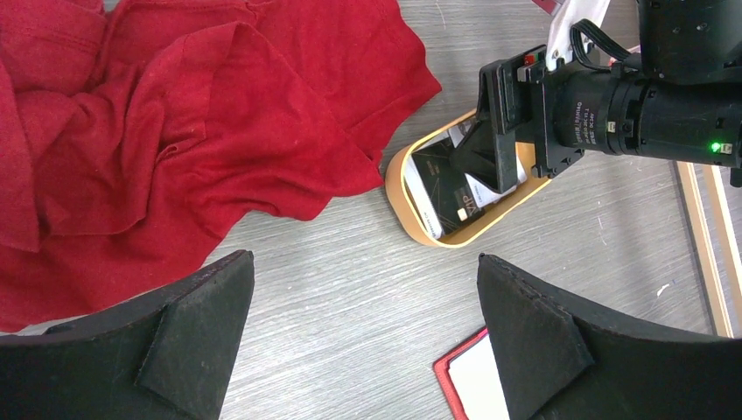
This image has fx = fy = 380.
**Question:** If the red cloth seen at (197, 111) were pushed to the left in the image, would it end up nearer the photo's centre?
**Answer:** no

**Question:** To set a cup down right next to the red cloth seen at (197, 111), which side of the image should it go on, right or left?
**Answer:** left

